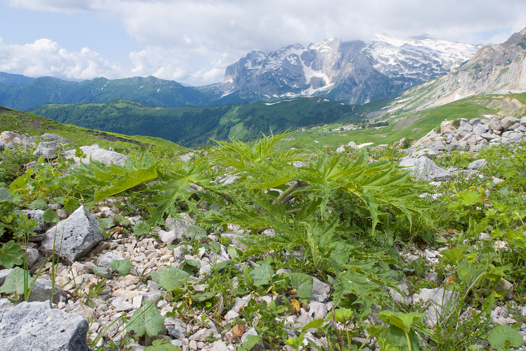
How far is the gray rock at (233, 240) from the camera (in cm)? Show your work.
Edges: (221, 233), (246, 246)
Physical size ≈ 41.7 cm
Apparent size = √((246 - 221)² + (246 - 233)²) = 28 px
Focal length ≈ 250 px
Distance = focal length × physical size / apparent size = 250 × 41.7 / 28 = 372.3 cm
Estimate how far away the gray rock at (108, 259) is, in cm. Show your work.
Edges: (96, 263), (124, 258)
Physical size ≈ 35.7 cm
Apparent size = √((124 - 96)² + (263 - 258)²) = 28 px
Distance = focal length × physical size / apparent size = 250 × 35.7 / 28 = 318.8 cm
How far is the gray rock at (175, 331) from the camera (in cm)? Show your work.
Edges: (167, 331), (185, 331)
Physical size ≈ 17.3 cm
Apparent size = 185 - 167 = 18 px
Distance = focal length × physical size / apparent size = 250 × 17.3 / 18 = 240.3 cm
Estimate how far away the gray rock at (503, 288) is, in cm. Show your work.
Edges: (497, 284), (513, 296)
Physical size ≈ 23.4 cm
Apparent size = √((513 - 497)² + (296 - 284)²) = 20 px
Distance = focal length × physical size / apparent size = 250 × 23.4 / 20 = 292.5 cm
